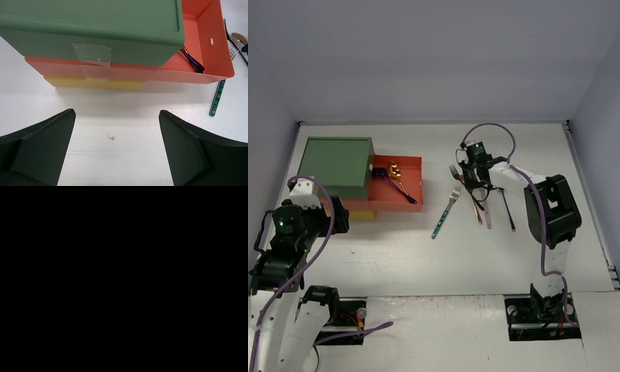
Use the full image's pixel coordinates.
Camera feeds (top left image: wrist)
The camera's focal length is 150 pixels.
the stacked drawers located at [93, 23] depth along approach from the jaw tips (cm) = 7
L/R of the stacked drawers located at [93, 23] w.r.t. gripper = left
